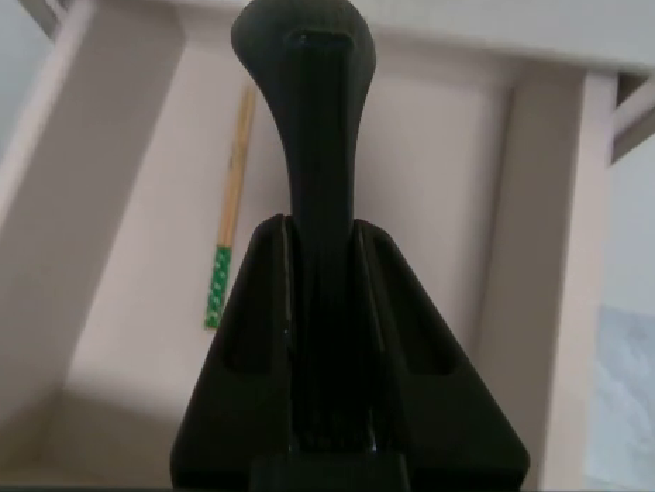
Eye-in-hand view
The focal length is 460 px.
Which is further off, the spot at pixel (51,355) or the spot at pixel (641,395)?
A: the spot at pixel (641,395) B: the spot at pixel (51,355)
A
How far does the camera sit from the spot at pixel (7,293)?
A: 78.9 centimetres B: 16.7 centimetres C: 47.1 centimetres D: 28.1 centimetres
D
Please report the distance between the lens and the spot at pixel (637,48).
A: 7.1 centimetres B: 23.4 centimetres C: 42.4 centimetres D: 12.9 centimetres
B
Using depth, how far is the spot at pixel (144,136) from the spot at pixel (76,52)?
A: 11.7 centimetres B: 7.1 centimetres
A
